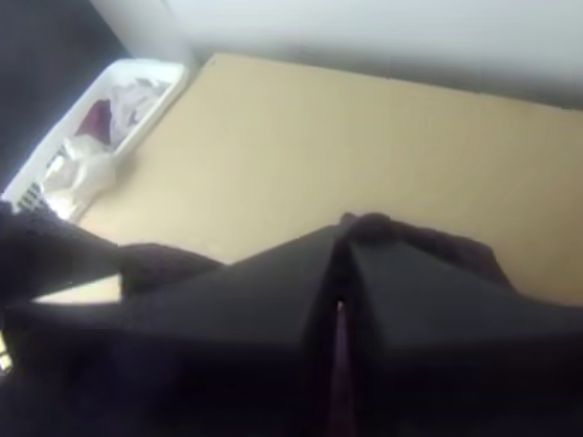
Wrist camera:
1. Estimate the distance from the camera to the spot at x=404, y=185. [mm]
546 mm.
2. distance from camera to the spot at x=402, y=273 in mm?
69 mm.
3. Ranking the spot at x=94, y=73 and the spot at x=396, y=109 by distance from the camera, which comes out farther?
The spot at x=94, y=73.
